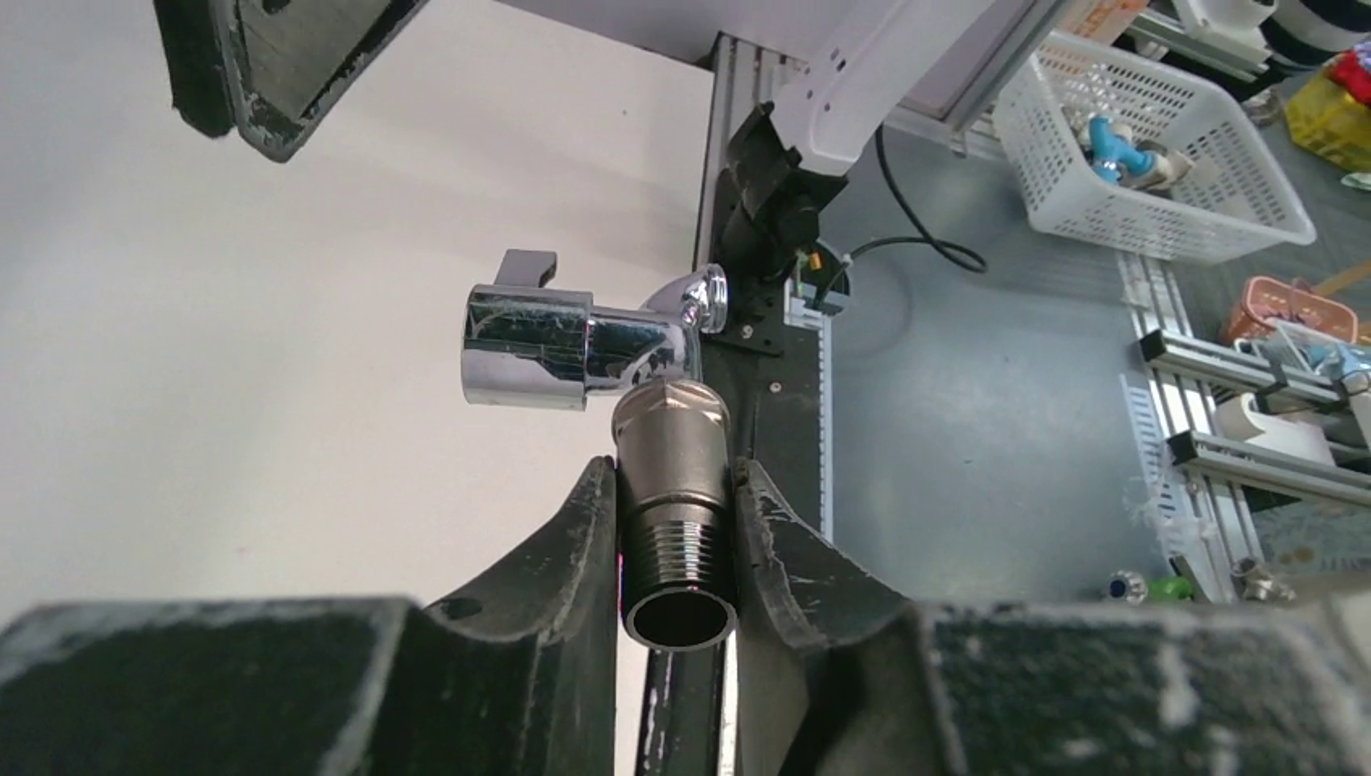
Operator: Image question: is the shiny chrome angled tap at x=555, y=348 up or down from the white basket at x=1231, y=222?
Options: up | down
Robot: down
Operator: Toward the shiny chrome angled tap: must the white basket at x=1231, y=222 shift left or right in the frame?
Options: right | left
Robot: left
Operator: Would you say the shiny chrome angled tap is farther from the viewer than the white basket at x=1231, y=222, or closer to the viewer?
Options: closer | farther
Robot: closer
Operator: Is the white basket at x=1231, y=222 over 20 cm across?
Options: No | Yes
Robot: Yes
